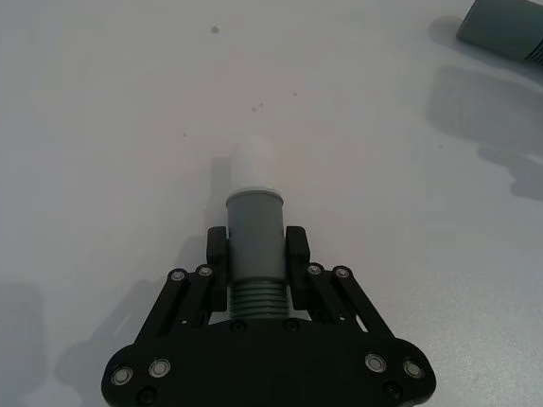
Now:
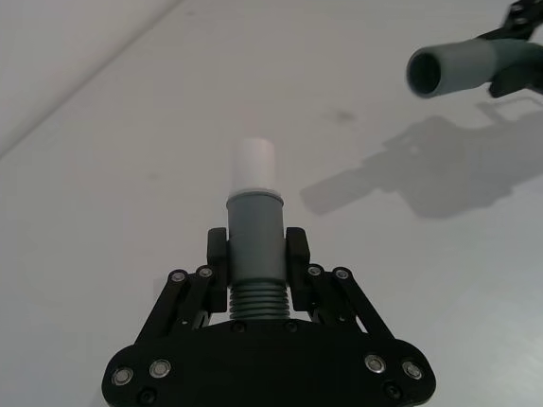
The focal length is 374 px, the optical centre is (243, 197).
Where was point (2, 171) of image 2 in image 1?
out of view
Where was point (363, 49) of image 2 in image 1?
out of view
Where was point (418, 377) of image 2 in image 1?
on the gripper
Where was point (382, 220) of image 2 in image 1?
[482, 176]
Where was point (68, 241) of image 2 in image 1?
[40, 81]
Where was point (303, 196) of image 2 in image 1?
[382, 113]
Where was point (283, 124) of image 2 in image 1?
[375, 9]
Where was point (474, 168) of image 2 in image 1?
out of view
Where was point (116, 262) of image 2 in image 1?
[103, 129]
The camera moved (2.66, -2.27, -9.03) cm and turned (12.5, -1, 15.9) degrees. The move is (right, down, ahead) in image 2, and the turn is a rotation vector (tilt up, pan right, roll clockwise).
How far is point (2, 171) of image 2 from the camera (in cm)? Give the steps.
Same point in image 1: out of view, so can't triangulate
Depth ≈ 35.1 cm
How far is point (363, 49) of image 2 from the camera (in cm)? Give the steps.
Same point in image 1: out of view, so can't triangulate
Depth ≈ 46.7 cm
